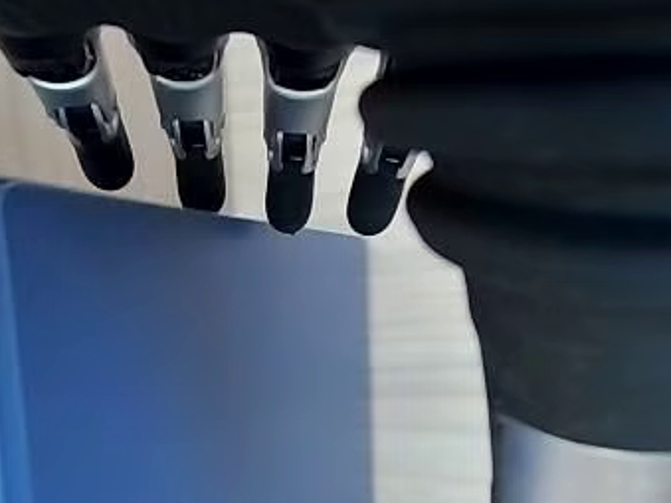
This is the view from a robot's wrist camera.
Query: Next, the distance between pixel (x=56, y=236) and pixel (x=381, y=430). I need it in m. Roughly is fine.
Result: 0.24m.
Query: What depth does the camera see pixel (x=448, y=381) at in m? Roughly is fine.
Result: 0.30m.
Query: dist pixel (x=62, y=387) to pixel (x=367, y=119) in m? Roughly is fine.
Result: 0.06m.
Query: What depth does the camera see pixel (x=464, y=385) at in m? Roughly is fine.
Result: 0.30m.
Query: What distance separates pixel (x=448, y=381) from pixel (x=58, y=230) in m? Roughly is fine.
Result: 0.23m.
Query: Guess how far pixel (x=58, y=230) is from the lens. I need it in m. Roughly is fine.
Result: 0.09m.
